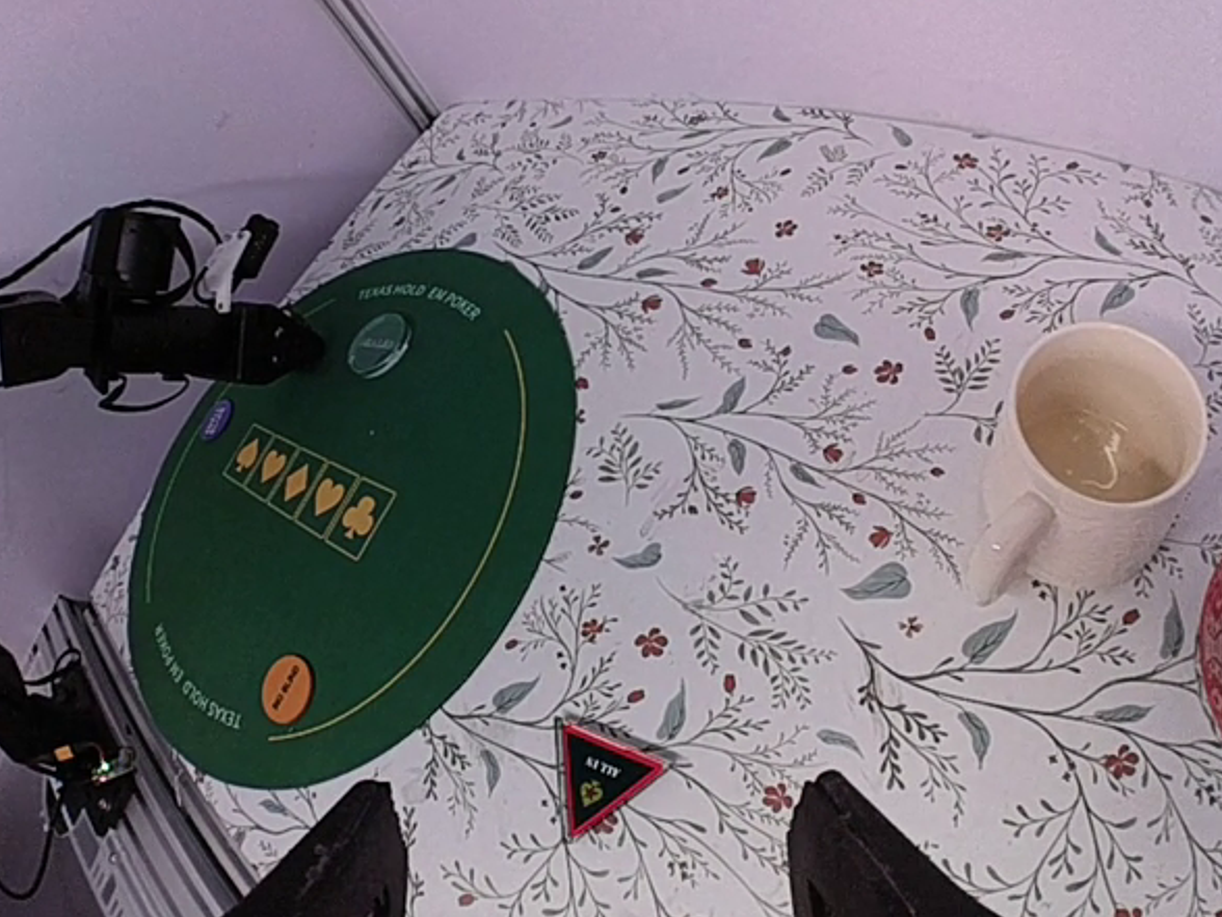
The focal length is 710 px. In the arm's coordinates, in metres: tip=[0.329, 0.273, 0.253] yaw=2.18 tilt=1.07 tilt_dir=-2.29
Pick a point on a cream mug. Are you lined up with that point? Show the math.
Cream mug: at (1098, 443)
Going straight down, the gripper lands at: (810, 832)
Gap right in the image: about 0.173 m
Gap up in the image: about 0.147 m
Image right, in the arm's axes = (cos(yaw), sin(yaw)) = (cos(2.18), sin(2.18)) = (-0.572, 0.820)
Image up, in the arm's axes = (-sin(yaw), cos(yaw)) = (-0.820, -0.572)
Move = gap right * image right + gap up * image up = 0.173 * (-0.572, 0.820) + 0.147 * (-0.820, -0.572) = (-0.219, 0.058) m
Goal = tip + move = (0.329, 0.273) + (-0.219, 0.058) = (0.110, 0.331) m
Length of the move = sqrt((-0.219)^2 + 0.058^2) = 0.227 m
Lined up (within 0.02 m)? 0.227 >= 0.02, so no
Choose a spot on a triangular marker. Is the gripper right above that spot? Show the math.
Triangular marker: at (609, 772)
Going straight down, the gripper lands at: (810, 832)
Gap right in the image: about -0.096 m
Gap up in the image: about 0.039 m
Image right, in the arm's axes = (cos(yaw), sin(yaw)) = (cos(2.18), sin(2.18)) = (-0.572, 0.820)
Image up, in the arm's axes = (-sin(yaw), cos(yaw)) = (-0.820, -0.572)
Move = gap right * image right + gap up * image up = -0.096 * (-0.572, 0.820) + 0.039 * (-0.820, -0.572) = (0.023, -0.101) m
Goal = tip + move = (0.329, 0.273) + (0.023, -0.101) = (0.352, 0.172) m
Length of the move = sqrt(0.023^2 + (-0.101)^2) = 0.104 m
Lined up (within 0.02 m)? 0.104 >= 0.02, so no
